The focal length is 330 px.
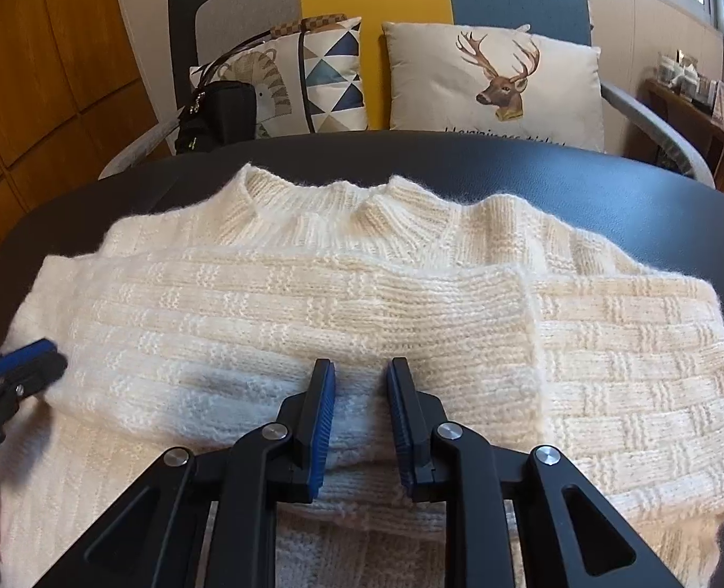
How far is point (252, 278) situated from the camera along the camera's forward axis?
0.152 metres

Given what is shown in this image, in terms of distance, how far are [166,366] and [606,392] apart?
18.5 cm

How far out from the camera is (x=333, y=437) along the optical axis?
0.104 m

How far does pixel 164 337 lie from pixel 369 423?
0.103 meters

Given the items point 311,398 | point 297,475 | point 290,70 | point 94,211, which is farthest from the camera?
point 290,70

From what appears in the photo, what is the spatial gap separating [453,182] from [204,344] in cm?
21.1

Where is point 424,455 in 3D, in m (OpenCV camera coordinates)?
(0.015, 0.040, 0.073)

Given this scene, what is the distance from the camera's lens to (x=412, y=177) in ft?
0.828

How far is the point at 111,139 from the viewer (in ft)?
3.042

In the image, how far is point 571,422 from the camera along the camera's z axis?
9.6cm

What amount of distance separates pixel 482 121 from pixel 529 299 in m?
0.598

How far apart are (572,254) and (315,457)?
0.172 meters

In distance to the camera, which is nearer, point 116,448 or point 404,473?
point 404,473

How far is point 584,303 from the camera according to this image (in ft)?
0.423

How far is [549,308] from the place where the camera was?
0.429 feet

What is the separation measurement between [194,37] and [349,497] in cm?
116.8

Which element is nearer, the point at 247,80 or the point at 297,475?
the point at 297,475

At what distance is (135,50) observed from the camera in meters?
0.866

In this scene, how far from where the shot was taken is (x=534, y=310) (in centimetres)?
12.1

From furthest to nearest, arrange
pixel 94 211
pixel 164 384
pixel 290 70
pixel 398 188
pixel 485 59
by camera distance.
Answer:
pixel 290 70 > pixel 485 59 > pixel 94 211 > pixel 398 188 > pixel 164 384

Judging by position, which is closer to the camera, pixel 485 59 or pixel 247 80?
pixel 485 59

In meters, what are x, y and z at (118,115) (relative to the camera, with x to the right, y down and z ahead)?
(-1.012, -0.737, 0.927)

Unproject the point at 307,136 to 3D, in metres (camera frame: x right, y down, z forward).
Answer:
(-0.062, -0.177, 0.338)
